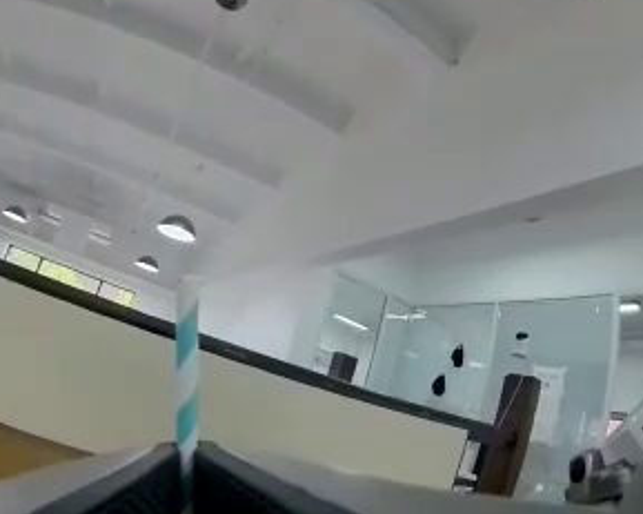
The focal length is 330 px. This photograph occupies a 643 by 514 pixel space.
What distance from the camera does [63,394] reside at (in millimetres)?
439

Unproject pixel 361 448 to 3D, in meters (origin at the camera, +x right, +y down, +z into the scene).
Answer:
(0.128, 0.482, 0.821)

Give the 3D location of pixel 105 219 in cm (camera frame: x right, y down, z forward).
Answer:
(-403.8, -81.1, 548.4)

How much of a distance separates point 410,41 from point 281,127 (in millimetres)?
1849

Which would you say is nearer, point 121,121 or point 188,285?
point 188,285

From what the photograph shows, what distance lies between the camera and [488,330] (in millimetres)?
4025

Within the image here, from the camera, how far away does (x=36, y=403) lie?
0.41 metres

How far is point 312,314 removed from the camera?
4.02m

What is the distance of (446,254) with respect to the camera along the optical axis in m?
4.20

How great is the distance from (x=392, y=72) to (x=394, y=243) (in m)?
1.61

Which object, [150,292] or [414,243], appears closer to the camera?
[414,243]

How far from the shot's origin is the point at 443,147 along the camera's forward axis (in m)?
2.63

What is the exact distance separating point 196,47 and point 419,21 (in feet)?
6.92

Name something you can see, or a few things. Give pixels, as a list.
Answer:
- straw (183, 455)

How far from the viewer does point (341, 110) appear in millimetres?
3777

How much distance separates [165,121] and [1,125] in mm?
2886

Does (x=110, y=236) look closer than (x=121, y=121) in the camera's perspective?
No

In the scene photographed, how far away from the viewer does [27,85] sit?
2.95 metres
